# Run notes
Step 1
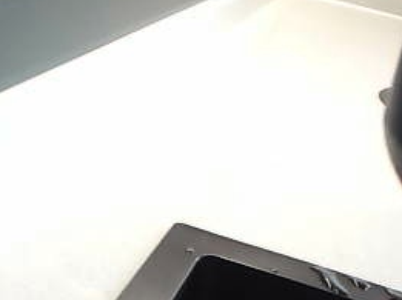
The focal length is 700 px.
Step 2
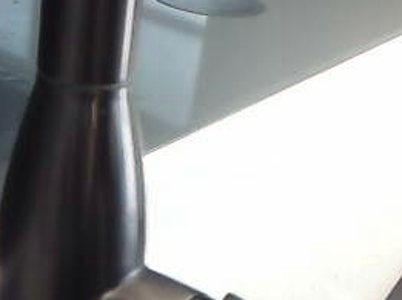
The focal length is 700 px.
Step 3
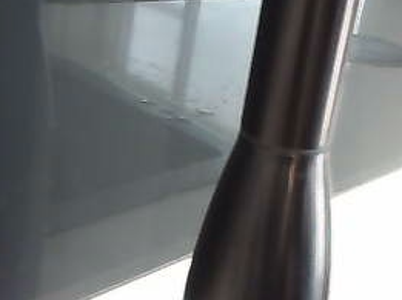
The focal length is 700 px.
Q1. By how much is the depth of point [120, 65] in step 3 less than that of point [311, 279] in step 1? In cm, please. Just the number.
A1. 15.0

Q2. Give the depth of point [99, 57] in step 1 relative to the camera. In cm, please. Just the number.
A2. 56.7

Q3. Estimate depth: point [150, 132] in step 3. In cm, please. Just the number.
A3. 26.9

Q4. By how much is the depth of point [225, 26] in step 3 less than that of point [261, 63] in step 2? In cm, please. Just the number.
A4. 19.2

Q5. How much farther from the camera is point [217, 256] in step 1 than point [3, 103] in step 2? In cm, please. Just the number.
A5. 12.6

